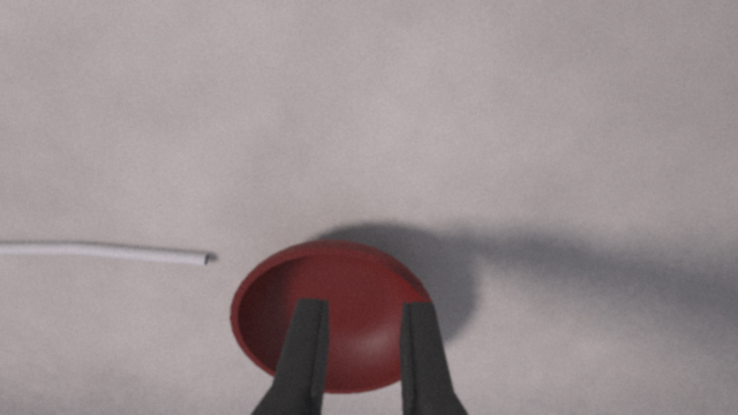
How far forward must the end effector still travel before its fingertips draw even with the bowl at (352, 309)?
4.8 centimetres
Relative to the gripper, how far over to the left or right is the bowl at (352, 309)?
left: 0.7 centimetres
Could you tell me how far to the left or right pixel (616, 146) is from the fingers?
right: 8.5 centimetres
